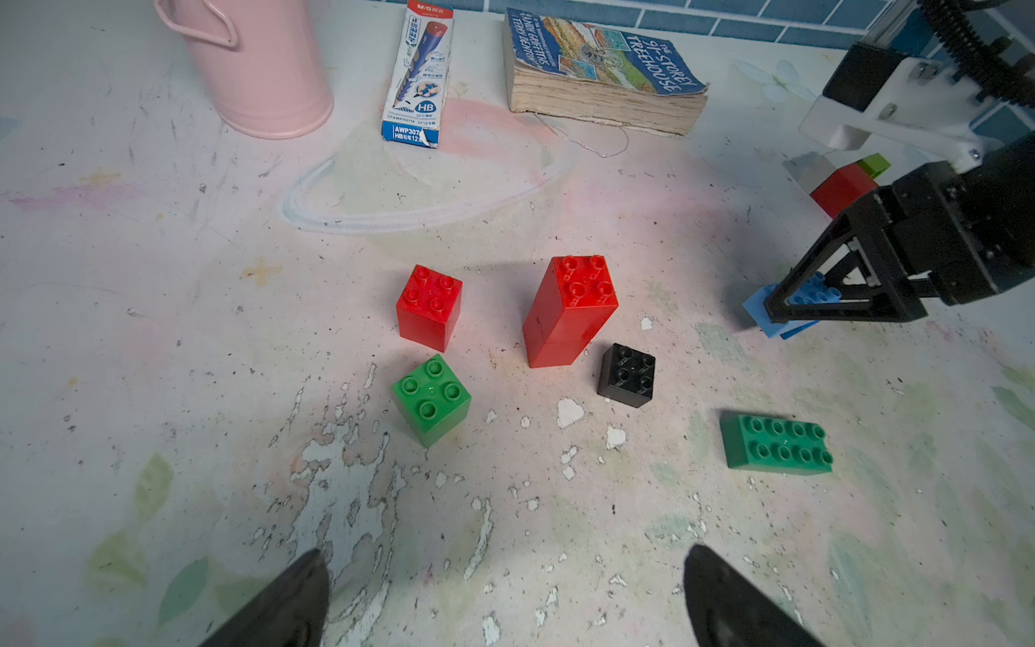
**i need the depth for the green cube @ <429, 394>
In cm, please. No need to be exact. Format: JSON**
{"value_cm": 20}

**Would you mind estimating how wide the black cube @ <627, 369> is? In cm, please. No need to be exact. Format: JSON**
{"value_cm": 4}

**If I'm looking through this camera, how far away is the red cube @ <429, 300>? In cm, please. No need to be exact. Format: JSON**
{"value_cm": 22}

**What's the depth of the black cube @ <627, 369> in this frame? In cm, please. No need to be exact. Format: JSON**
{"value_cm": 24}

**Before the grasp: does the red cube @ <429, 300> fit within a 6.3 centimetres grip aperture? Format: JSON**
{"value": true}

